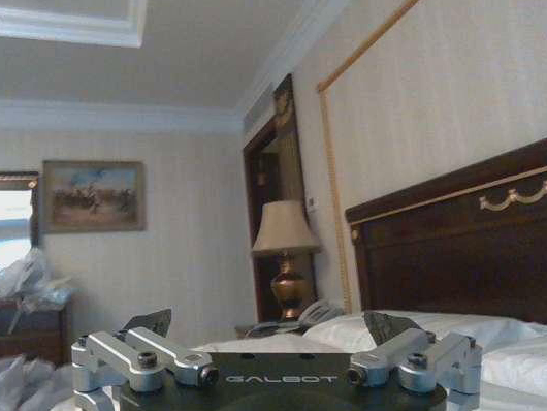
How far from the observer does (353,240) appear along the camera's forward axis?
2093 millimetres

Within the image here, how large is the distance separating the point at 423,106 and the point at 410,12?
1.386ft

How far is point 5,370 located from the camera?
3.227 feet

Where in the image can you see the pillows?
[480, 330]

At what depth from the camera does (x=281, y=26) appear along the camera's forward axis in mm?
2739

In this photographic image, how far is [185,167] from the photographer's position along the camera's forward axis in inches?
145.89

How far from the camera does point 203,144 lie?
382.2 cm

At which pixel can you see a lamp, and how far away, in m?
[286, 253], 2.441 m

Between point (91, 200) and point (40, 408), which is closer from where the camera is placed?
point (40, 408)

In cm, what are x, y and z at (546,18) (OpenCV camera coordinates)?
(80.8, -55.5, 127.2)

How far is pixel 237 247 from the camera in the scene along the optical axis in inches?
147.12

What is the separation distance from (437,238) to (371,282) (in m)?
0.49

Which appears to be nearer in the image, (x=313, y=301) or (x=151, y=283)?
(x=313, y=301)

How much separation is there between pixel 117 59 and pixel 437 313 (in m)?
2.60

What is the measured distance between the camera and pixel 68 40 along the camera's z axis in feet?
8.41

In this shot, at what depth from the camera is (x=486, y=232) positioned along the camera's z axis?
139.8 cm

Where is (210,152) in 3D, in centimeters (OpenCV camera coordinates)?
(-60.3, -50.1, 382.8)

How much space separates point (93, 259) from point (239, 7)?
2.23 meters

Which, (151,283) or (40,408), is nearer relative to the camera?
(40,408)
